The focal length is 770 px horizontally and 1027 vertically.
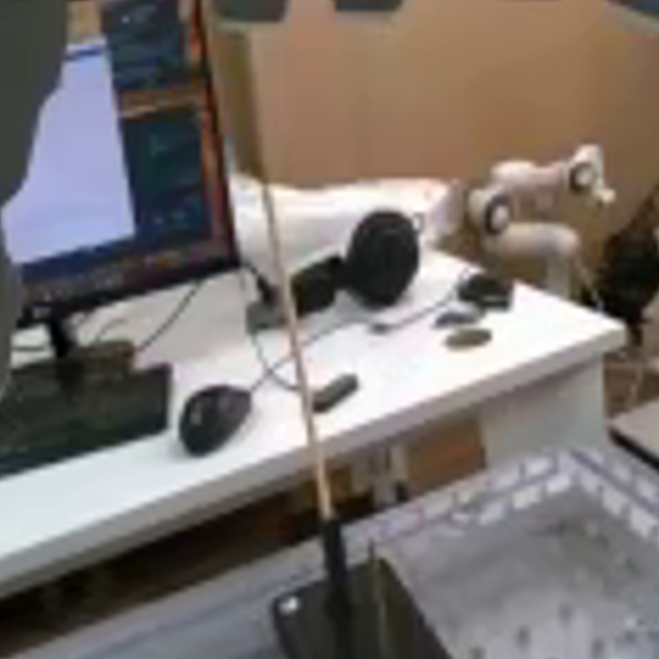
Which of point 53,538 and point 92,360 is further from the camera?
point 92,360

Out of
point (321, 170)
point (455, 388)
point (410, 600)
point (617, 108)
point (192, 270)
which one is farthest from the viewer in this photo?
point (617, 108)

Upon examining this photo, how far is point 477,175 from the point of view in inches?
112.16

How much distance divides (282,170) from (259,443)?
185.6 cm

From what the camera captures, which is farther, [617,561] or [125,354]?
[125,354]

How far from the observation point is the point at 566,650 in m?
0.36

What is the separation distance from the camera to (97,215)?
3.380ft

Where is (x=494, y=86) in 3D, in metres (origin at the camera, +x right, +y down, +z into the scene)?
(0.620, -0.691, 2.836)

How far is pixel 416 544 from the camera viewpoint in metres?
0.46

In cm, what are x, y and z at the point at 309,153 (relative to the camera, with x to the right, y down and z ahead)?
(-6.7, -45.6, 260.5)

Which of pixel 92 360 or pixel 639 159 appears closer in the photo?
pixel 92 360

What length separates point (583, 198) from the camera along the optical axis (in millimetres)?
2843

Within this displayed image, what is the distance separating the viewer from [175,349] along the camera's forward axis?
1.12m

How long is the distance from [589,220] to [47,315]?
2545 mm

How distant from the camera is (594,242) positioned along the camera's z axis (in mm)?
3127

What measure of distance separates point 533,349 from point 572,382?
5.4 cm

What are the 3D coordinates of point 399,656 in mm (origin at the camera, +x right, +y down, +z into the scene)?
(33, 116, 371)

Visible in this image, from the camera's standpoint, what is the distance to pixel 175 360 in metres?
1.07

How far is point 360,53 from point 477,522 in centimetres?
230.5

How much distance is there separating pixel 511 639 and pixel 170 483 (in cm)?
45.4

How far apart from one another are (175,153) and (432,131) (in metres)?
1.85

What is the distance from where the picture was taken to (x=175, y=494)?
29.17 inches

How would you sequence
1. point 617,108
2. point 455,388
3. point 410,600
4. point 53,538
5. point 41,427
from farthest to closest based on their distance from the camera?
1. point 617,108
2. point 41,427
3. point 455,388
4. point 53,538
5. point 410,600
